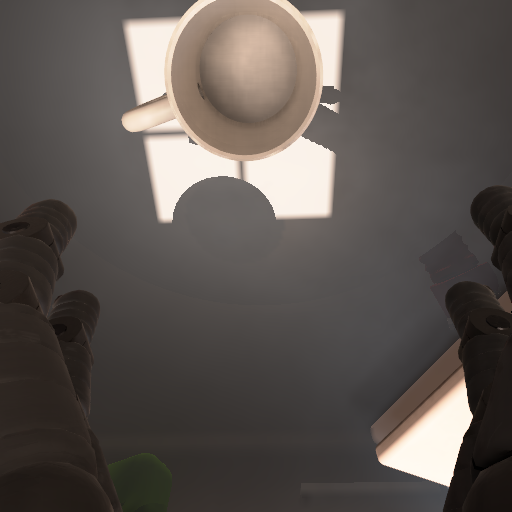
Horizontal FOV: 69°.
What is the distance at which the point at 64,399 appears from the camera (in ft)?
0.18

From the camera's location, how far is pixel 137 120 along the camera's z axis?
189mm

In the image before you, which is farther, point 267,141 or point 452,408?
point 452,408

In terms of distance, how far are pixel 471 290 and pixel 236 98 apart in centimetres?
18.6

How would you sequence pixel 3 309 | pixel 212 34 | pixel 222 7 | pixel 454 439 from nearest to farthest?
pixel 3 309 < pixel 222 7 < pixel 212 34 < pixel 454 439

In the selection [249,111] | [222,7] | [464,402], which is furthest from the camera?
[464,402]

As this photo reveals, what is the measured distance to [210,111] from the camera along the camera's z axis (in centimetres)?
23.4

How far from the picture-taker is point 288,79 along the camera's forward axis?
242 millimetres

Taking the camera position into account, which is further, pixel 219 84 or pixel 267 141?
pixel 219 84

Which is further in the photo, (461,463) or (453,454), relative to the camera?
(453,454)

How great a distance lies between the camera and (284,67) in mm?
238

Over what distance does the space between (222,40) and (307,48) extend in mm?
79

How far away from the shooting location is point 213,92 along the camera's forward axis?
0.25 metres

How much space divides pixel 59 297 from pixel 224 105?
16.6 cm

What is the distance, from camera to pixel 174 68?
174mm

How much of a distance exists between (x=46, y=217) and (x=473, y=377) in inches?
5.21

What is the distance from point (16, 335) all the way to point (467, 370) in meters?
0.11

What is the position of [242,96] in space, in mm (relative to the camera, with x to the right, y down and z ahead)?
(-9, -105, 247)

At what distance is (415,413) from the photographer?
39.2cm

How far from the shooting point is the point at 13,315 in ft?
0.22

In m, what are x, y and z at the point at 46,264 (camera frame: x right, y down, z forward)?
(-0.053, 0.002, 0.095)

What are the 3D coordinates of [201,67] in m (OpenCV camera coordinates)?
(-0.035, -0.120, 0.239)

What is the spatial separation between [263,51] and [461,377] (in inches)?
13.12
